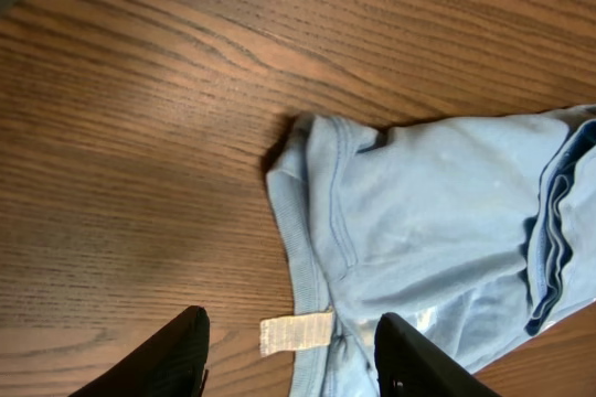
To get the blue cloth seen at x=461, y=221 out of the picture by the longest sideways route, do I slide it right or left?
Left.

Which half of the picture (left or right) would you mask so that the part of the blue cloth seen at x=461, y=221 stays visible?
Left.

